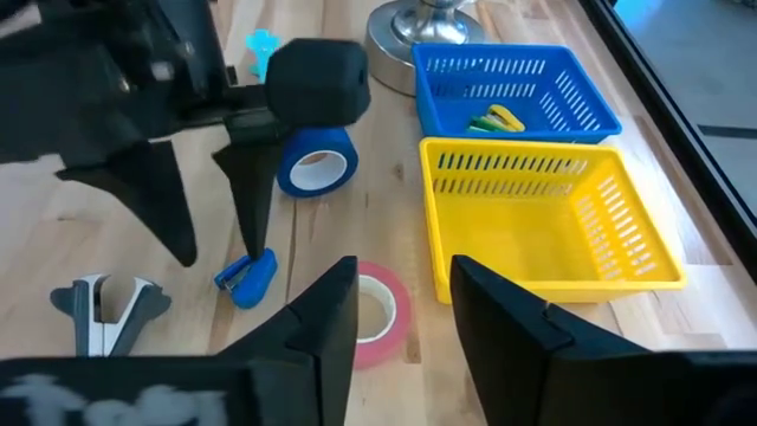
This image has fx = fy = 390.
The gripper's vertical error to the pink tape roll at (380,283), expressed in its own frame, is 3 inches down.
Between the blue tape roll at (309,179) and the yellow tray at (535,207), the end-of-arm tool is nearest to the blue tape roll.
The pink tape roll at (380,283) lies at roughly 10 inches from the camera.
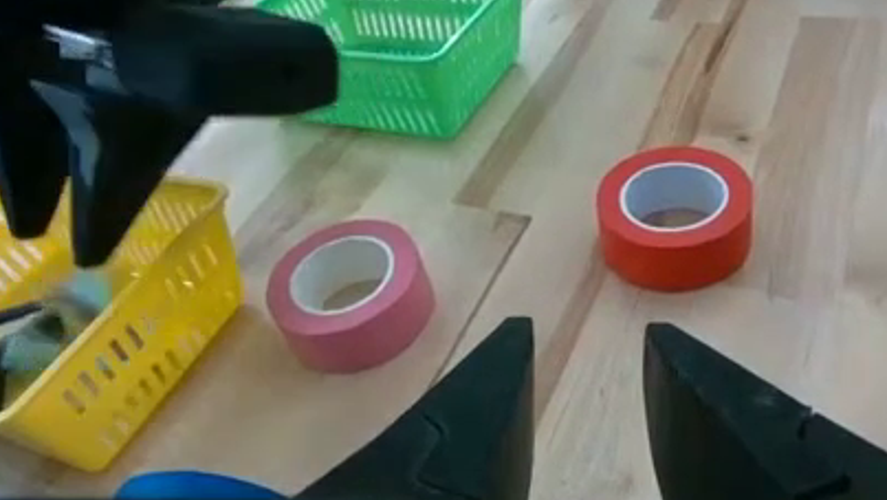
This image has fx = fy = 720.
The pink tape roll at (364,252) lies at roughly 12 inches from the camera.
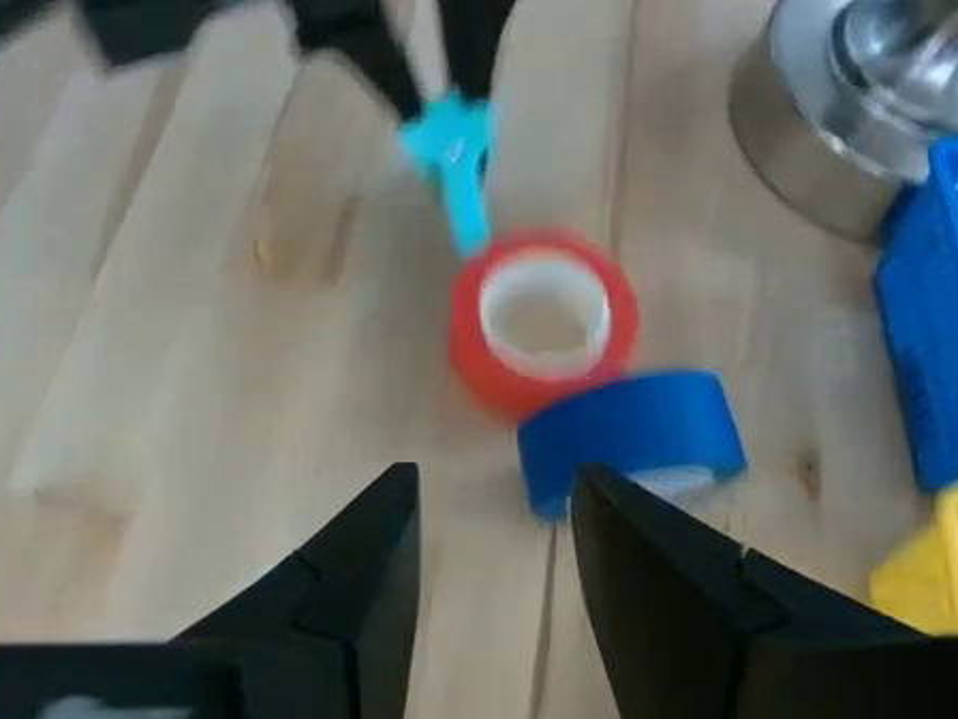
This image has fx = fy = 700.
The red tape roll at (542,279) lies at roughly 10 inches from the camera.
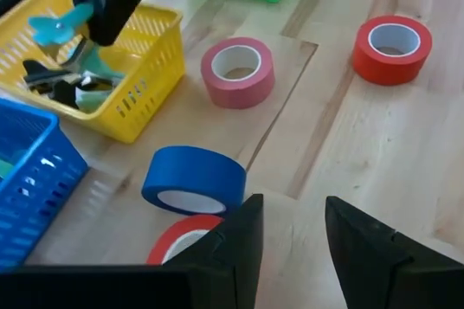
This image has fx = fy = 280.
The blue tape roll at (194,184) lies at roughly 6 inches from the camera.
